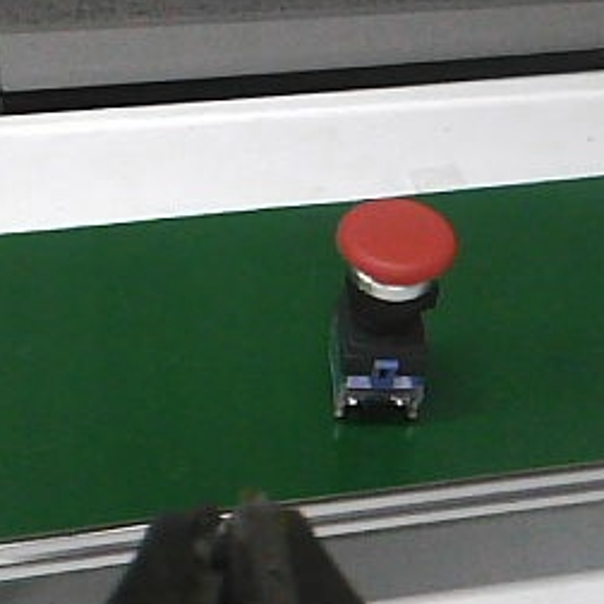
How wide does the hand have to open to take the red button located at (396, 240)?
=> 38 mm
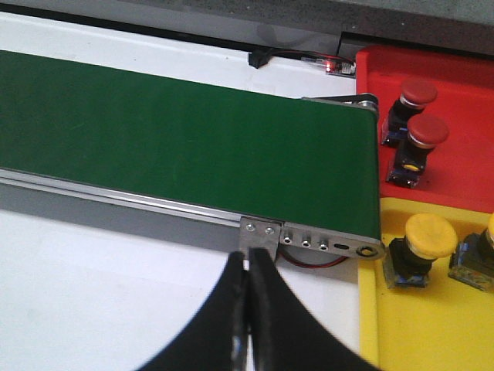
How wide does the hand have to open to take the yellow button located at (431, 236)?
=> 37 mm
